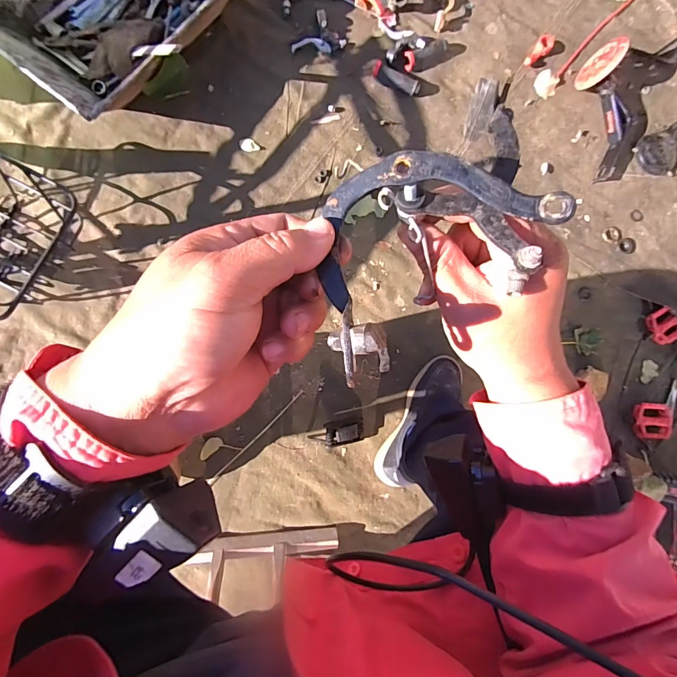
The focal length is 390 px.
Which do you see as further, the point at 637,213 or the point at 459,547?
the point at 637,213

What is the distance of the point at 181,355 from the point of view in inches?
6.28

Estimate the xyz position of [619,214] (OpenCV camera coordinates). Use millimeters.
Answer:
(624, -276, 875)

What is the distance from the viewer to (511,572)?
252 millimetres

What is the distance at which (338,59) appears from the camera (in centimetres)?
83.9

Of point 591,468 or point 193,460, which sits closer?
point 591,468

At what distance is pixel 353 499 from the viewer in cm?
76.7

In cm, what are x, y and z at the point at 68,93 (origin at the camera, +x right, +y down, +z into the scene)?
(-45.9, -41.7, 66.8)

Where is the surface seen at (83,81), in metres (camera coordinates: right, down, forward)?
(-0.473, -0.477, 0.730)

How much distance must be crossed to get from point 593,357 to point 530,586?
29.92 inches

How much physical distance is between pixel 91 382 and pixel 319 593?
0.213 metres

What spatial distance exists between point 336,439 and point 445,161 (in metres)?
0.611

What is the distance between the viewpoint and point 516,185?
89.0 cm

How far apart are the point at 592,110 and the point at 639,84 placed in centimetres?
15.4

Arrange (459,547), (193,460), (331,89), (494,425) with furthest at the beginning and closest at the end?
(331,89)
(193,460)
(459,547)
(494,425)

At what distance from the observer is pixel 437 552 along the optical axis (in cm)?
34.7

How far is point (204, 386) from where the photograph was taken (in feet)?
0.567

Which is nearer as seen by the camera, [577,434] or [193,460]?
[577,434]

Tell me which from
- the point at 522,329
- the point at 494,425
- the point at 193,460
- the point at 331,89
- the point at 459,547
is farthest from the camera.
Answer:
the point at 331,89

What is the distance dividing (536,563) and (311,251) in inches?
8.81

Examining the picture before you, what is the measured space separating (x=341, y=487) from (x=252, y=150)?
2.296ft

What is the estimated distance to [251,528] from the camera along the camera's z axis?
2.421ft

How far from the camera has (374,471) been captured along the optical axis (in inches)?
30.87
